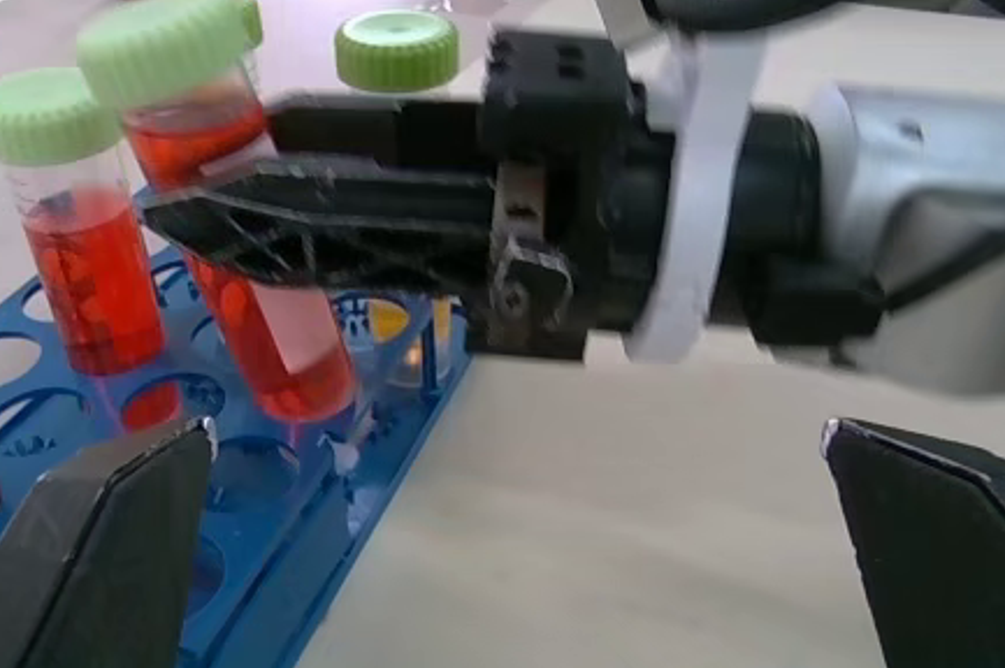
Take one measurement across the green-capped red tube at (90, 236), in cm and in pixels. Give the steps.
Physical size ≈ 8.0 cm
Opposite edges: (24, 72), (143, 364)
Size in pixels = sqrt((143 - 24)^2 + (364 - 72)^2) = 315 px
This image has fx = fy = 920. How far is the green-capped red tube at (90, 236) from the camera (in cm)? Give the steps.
Depth = focal length * physical size / size in pixels = 920 * 8.0 / 315 = 23.4 cm
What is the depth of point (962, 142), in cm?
17.6
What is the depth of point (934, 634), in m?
0.082
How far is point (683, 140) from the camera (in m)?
0.164
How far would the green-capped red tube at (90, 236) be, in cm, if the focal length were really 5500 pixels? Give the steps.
Depth = focal length * physical size / size in pixels = 5500 * 8.0 / 315 = 139.7 cm
